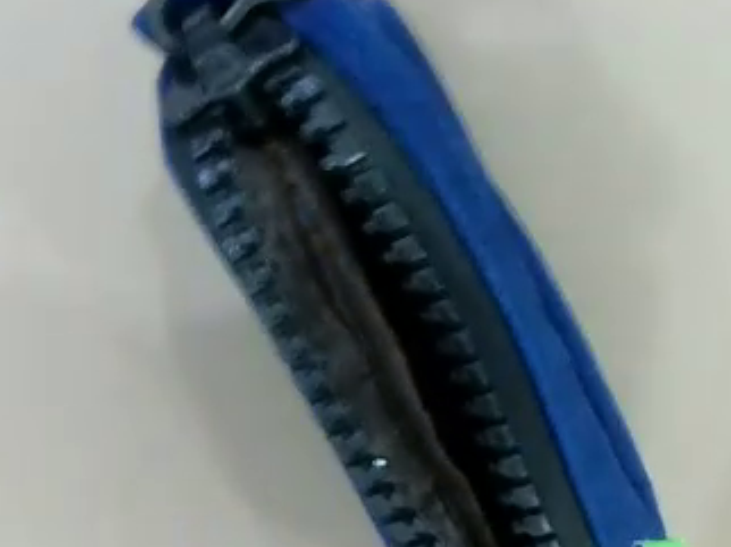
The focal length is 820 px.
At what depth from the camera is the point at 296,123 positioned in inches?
6.62

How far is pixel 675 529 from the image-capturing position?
0.277 m

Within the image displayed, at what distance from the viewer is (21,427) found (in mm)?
283

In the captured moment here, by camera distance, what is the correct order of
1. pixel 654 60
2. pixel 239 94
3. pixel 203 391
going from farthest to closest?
pixel 203 391, pixel 654 60, pixel 239 94

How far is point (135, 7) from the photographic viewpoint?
25.2 cm

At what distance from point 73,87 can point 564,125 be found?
160 millimetres

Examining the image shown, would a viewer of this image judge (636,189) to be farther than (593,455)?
Yes

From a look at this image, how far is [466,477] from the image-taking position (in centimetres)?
18.0

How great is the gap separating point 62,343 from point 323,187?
14.8 cm

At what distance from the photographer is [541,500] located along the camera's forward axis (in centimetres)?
17.5

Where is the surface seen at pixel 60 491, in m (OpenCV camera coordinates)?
(-0.116, 0.080, 0.287)

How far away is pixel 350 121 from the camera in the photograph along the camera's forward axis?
0.532 ft

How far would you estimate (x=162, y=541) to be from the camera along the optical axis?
0.288 metres

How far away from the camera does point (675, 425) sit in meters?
0.269

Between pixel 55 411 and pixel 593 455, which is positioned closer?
pixel 593 455

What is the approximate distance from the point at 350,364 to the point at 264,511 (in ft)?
0.426

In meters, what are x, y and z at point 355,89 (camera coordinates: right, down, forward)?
(-0.002, -0.037, 0.165)

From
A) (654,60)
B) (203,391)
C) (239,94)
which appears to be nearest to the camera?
(239,94)

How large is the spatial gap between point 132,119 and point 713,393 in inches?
8.54

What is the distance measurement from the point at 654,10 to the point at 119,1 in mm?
172

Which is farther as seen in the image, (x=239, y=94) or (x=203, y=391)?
(x=203, y=391)

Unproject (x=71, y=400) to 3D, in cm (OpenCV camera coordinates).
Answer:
(-10.5, 4.4, 27.9)
